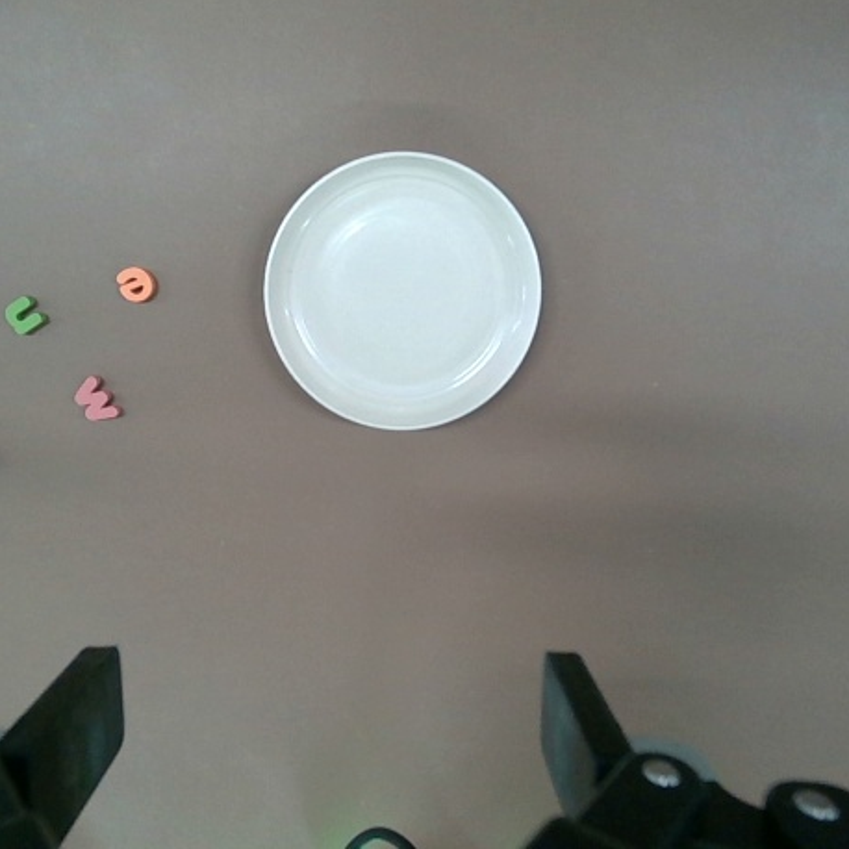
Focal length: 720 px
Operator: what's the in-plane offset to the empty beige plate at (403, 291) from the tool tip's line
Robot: Right: 2.7cm and up: 10.1cm
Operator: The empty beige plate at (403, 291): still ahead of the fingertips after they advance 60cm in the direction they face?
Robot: Nope
